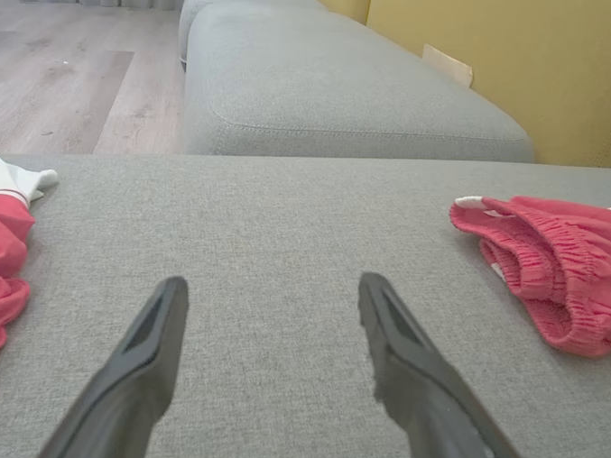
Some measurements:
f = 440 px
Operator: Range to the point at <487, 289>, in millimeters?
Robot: 289 mm
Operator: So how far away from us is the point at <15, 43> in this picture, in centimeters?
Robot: 207.1 cm
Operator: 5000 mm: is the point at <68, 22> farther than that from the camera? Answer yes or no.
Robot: no
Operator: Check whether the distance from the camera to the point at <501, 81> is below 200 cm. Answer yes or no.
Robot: yes
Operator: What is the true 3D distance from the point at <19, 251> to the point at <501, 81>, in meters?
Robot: 0.926 m
